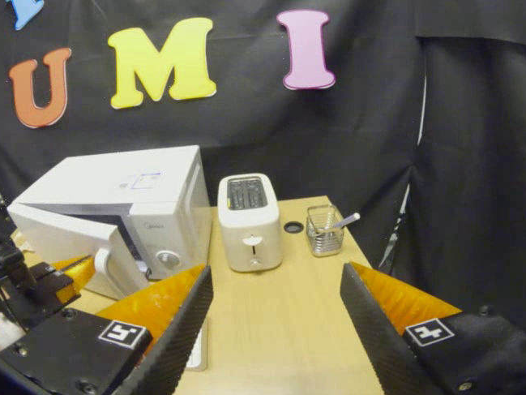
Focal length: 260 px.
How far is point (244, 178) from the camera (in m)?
0.690
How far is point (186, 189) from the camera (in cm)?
47.4
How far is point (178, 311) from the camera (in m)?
0.090
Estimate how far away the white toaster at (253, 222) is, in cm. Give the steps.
Physical size ≈ 11.9 cm
Edge pixels: (220, 225), (279, 220)
Apparent size = √((279 - 220)² + (225 - 220)²) = 59 px
Depth = focal length × physical size / apparent size = 260 × 11.9 / 59 = 52.4 cm
